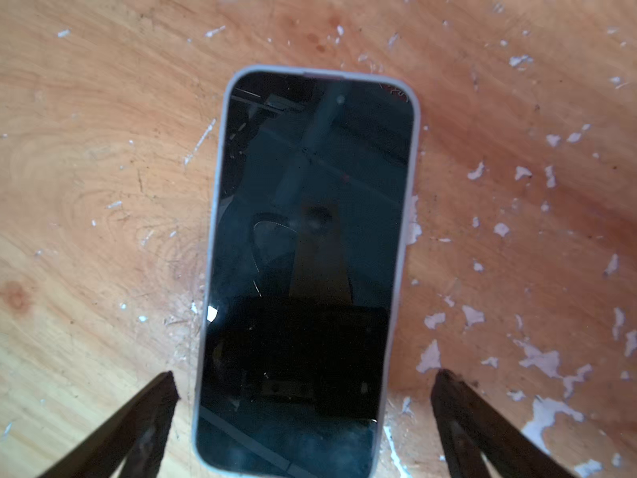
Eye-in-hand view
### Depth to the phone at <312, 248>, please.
About 10.9 cm.

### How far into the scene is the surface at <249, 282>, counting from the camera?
About 10.9 cm.

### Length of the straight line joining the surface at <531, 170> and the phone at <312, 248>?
That's roughly 9.4 cm.

